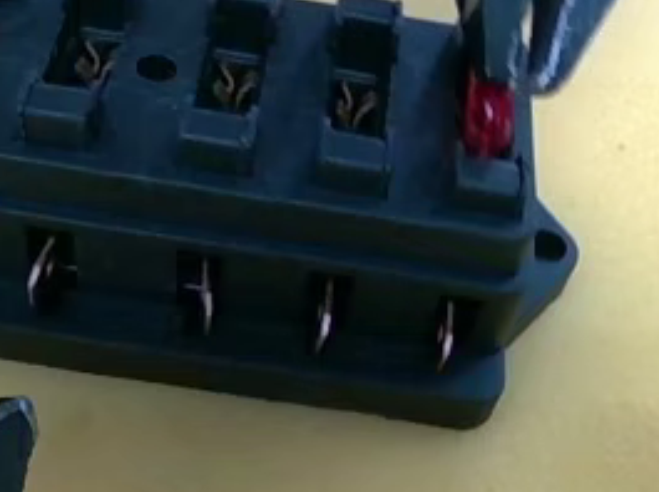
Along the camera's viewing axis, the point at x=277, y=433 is 4.8 inches out.
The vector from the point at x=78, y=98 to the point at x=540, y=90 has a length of 2.0 inches.
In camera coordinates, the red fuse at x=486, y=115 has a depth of 4.4 inches.
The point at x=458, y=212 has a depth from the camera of 4.3 inches.
